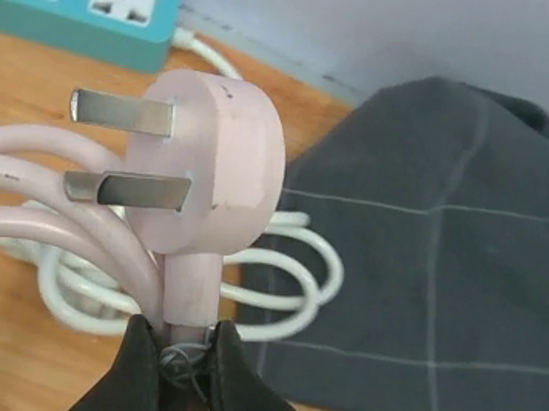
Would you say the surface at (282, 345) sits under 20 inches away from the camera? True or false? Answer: True
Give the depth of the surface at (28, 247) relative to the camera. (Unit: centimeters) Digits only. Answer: 31
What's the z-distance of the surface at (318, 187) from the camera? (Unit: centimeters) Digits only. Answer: 37
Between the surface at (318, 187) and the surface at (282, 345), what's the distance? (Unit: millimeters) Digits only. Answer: 88
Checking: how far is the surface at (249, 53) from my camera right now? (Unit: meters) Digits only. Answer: 0.43
